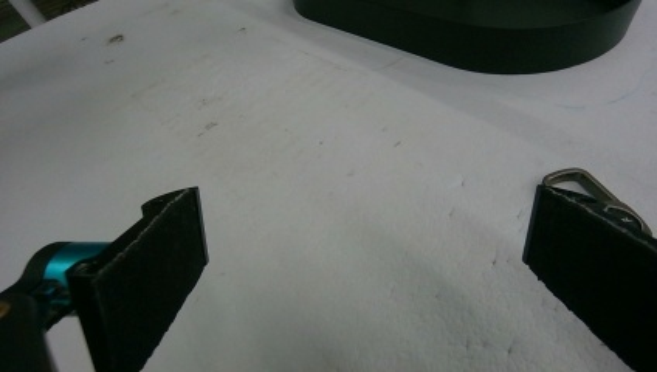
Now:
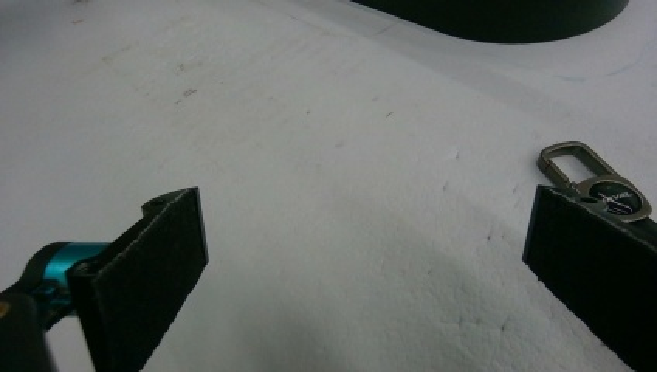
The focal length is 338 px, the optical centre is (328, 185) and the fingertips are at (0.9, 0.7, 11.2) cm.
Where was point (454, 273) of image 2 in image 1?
[461, 297]
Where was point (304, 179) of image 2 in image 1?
[317, 206]
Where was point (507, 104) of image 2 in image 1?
[510, 133]
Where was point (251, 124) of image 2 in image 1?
[268, 155]
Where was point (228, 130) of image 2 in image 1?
[247, 161]
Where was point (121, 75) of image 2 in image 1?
[149, 110]
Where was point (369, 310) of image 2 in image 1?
[380, 333]
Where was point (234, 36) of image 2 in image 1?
[252, 72]
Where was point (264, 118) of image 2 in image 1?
[280, 149]
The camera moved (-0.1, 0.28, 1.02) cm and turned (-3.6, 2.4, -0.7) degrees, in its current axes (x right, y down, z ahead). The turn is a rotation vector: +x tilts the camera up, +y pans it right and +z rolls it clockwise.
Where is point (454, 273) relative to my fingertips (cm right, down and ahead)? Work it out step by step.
Same point in image 1: (461, 297)
Lens distortion: small
Corrected for the turn = (461, 297) rotated by (3.6, -2.4, 0.7) degrees = (441, 274)
Disparity in x = 441 − 454 = -13 px
Pixels from centre = 441 − 328 = 113 px
Depth = (focal length × move right − pixels from centre × move ahead) ÷ disparity = (338 × (-0.1) − 113 × 1.02) ÷ (-13) = (-33.8 − 115.26) ÷ (-13) = -149.06 ÷ (-13) = 11.5 cm
Right of the camera = (x − centre x) × depth ÷ focal length = (454 − 328) × 11.5 ÷ 338 = 4.3 cm
Down from the camera = (y − centre y) × depth ÷ focal length = (273 − 185) × 11.5 ÷ 338 = 3.0 cm
Offset = (right, down, depth) − fingertips = (4.3, 3.0, 11.5) − (0.9, 0.7, 11.2) = (3.4, 2.3, 0.3) cm
If I closed now, would that point be between the fingertips? no
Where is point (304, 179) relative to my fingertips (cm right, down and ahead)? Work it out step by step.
Same point in image 1: (317, 206)
Lens distortion: small
Corrected for the turn = (317, 206) rotated by (3.6, -2.4, 0.7) degrees = (303, 185)
Disparity in y = 185 − 179 = 6 px, too small to triangulate
Estimated depth ≈ 15.8 cm
Right of the camera = (x − centre x) × depth ÷ focal length = (304 − 328) × 15.8 ÷ 338 = -1.1 cm
Down from the camera = (y − centre y) × depth ÷ focal length = (179 − 185) × 15.8 ÷ 338 = -0.3 cm
Offset = (right, down, depth) − fingertips = (-1.1, -0.3, 15.8) − (0.9, 0.7, 11.2) = (-2.0, -1.0, 4.6) cm
If I closed now, would that point be between the fingertips? no
